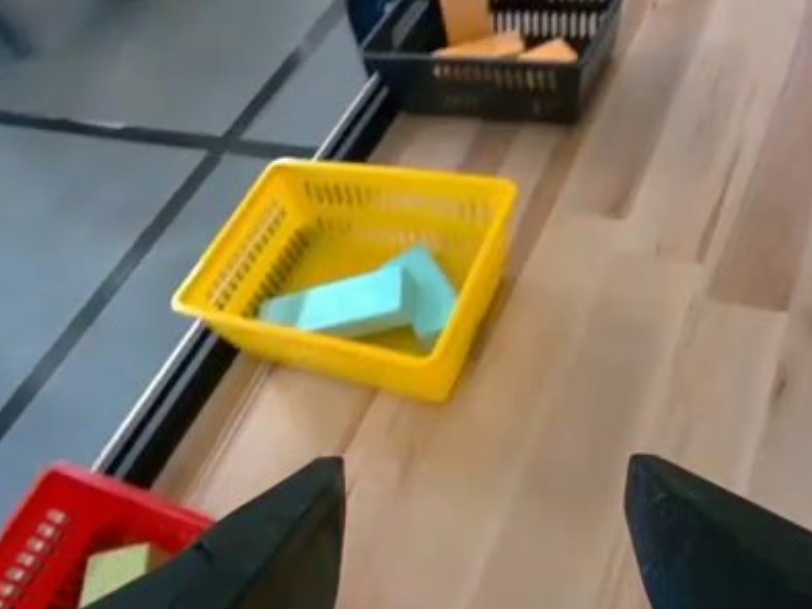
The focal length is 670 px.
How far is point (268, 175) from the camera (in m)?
0.38
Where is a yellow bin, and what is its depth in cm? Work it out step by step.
Position in the image: (327, 221)
Edges: (316, 369), (369, 166)
Size in the image = sqrt((369 - 316)**2 + (369 - 166)**2) = 210 px
True size ~ 11.5 cm
Distance from the camera = focal length * true size / size in the image = 670 * 11.5 / 210 = 36.7 cm
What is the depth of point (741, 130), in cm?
38.4
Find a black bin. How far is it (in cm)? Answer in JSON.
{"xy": [492, 89], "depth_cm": 41.8}
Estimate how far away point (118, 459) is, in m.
0.34
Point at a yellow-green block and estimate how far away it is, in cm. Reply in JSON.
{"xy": [116, 564], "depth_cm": 29.2}
